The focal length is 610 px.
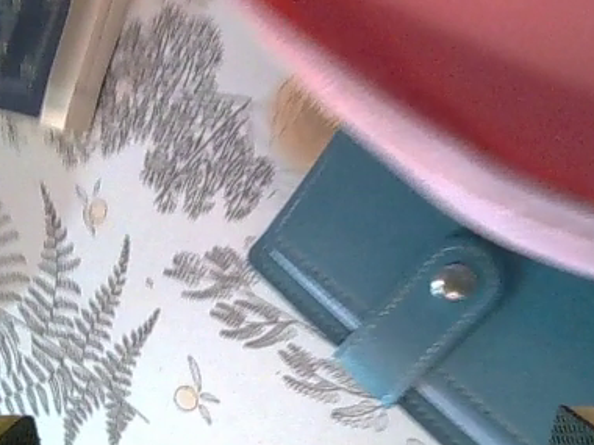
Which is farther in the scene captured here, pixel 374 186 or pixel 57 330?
pixel 57 330

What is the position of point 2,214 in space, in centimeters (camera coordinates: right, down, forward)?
(-11.4, -0.3, 23.2)

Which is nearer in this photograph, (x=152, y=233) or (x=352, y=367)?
(x=352, y=367)

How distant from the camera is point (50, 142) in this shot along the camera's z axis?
229 mm

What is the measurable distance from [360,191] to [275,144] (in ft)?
0.13

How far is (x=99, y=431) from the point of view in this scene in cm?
21.0

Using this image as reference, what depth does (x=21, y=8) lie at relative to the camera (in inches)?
8.77

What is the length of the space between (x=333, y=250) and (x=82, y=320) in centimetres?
10.0

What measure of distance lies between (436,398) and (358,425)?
29 millimetres

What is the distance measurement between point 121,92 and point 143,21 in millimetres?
28

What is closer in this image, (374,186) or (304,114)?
(374,186)

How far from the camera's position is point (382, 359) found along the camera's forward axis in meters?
0.17

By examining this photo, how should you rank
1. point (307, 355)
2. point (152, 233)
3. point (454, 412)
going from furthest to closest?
1. point (152, 233)
2. point (307, 355)
3. point (454, 412)

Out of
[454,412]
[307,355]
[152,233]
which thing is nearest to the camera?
[454,412]

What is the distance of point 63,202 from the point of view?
8.83 inches

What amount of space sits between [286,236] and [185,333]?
0.05 meters

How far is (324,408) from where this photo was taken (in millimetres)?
187

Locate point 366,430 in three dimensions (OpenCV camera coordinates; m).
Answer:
(0.021, 0.062, 0.183)

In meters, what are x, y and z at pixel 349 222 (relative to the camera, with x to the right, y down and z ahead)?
(0.015, 0.000, 0.174)

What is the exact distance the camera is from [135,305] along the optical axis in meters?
0.21

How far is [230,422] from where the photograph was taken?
0.20 m

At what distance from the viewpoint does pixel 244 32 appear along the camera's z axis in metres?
0.21

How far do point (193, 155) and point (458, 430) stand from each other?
120 millimetres
